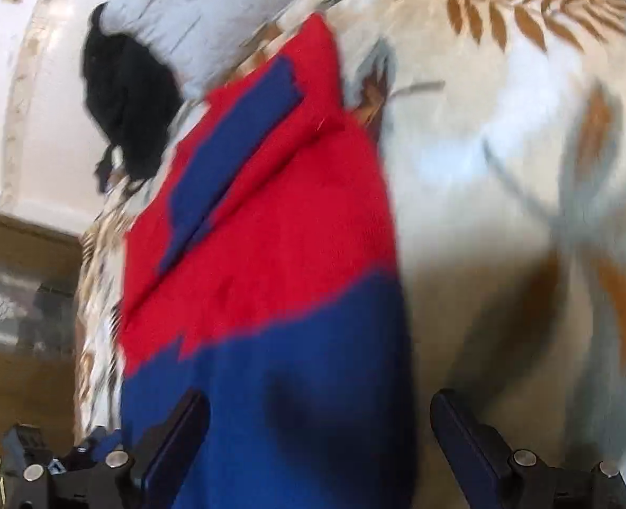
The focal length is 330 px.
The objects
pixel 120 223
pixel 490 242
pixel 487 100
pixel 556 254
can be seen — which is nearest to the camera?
pixel 556 254

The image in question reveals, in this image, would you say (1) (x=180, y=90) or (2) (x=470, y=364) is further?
(1) (x=180, y=90)

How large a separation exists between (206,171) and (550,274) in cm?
30.5

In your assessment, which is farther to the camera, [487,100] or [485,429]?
[487,100]

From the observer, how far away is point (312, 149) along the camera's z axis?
21.2 cm

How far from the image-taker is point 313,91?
23.2 cm

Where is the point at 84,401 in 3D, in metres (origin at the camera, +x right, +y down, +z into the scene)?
(-0.562, 0.332, 0.586)

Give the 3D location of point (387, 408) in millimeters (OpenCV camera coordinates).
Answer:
(30, 61, 117)

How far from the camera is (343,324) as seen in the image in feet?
0.472

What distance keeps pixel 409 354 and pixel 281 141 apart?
0.602ft

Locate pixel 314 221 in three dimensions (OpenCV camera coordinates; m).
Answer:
(0.001, -0.019, 0.185)

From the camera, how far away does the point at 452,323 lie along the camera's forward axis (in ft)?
0.389

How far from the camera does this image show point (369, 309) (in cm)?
13.9

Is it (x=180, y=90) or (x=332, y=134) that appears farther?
(x=180, y=90)

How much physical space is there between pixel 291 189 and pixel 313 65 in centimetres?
12.5

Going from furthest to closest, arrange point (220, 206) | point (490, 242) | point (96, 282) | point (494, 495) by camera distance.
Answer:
point (96, 282) → point (220, 206) → point (490, 242) → point (494, 495)

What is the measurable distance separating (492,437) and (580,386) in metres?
0.039

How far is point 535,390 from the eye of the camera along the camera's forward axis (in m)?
0.086

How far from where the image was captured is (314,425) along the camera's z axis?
0.132 metres

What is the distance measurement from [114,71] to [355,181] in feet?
2.336

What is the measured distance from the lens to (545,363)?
86mm

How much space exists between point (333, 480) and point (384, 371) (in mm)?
54

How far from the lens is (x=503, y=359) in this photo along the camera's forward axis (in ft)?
0.323
